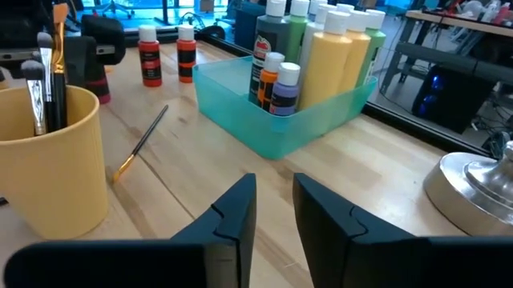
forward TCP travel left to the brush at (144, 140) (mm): 214
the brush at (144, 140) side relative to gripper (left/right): left
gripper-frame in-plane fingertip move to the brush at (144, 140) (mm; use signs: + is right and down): -152, 59
